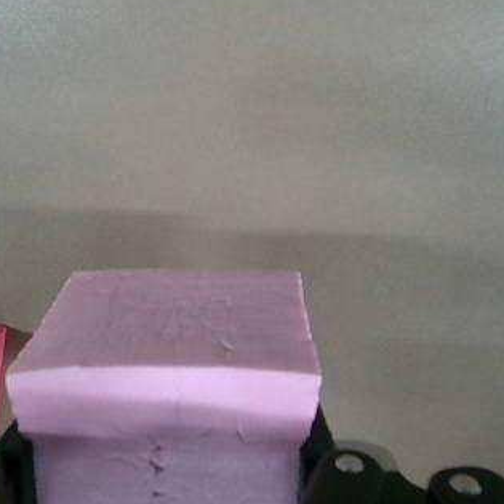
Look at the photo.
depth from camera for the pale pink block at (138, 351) 5 inches
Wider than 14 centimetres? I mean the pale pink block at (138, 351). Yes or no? No
